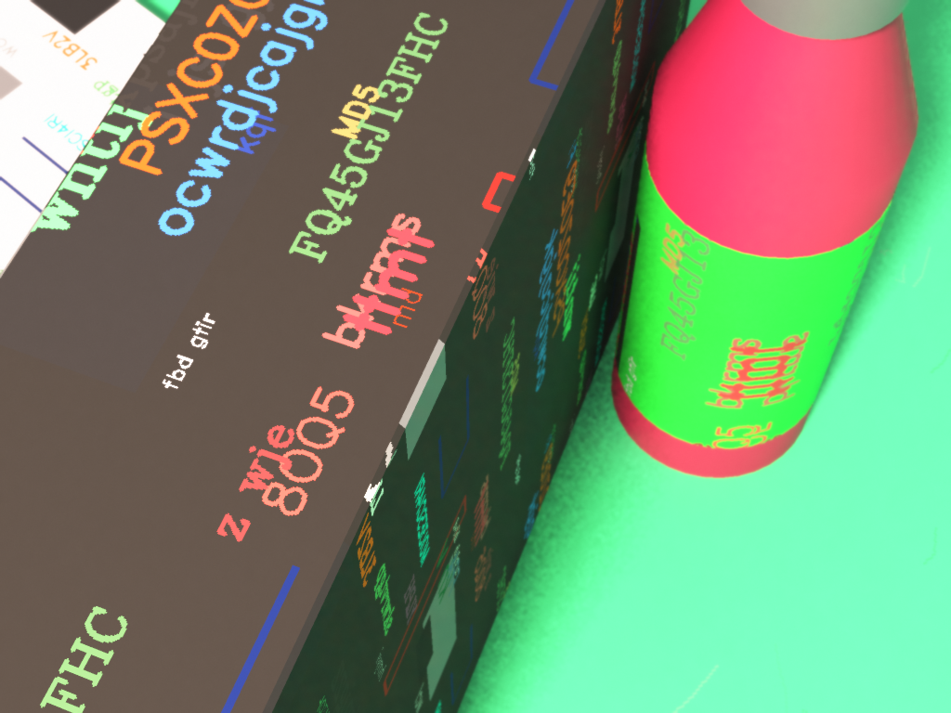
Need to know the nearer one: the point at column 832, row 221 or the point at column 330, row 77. point at column 330, row 77
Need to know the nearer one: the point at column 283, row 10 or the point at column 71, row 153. point at column 283, row 10
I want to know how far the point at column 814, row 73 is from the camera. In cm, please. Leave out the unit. 24.6
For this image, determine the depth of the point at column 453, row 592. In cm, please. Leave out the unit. 26.8
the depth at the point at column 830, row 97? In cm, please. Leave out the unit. 24.9
